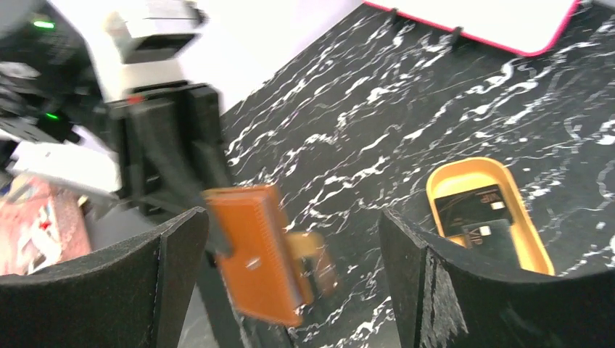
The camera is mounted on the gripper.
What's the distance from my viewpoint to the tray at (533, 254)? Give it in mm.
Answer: 372 millimeters
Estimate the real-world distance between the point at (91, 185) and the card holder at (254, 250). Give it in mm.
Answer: 365 millimeters
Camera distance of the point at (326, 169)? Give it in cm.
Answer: 58 centimeters
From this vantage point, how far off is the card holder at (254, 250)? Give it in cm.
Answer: 22 centimeters
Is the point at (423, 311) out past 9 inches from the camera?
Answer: no
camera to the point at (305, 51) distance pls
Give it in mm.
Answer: 759 millimeters
